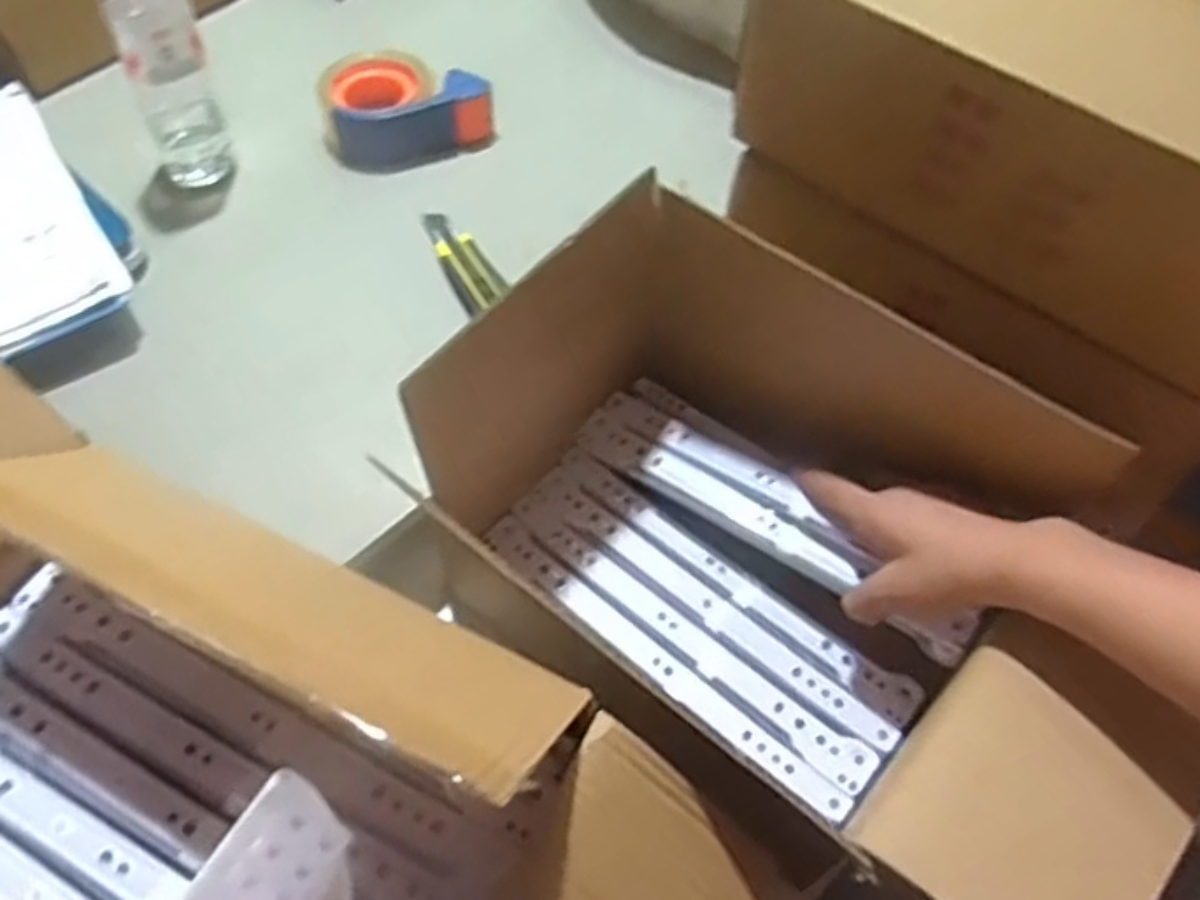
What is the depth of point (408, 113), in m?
0.863
